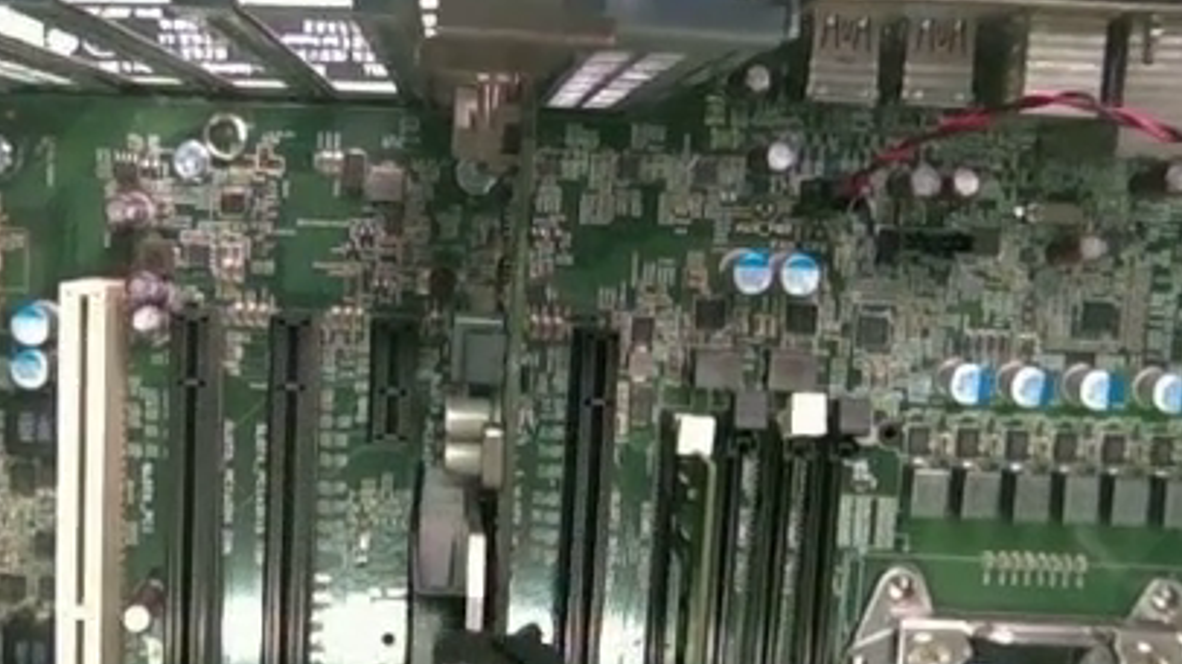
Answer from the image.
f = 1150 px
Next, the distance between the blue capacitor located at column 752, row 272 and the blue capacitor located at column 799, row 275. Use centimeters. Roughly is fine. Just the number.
1
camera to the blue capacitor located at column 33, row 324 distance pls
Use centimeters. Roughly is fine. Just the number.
23
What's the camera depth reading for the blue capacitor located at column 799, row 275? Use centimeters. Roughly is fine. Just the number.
23
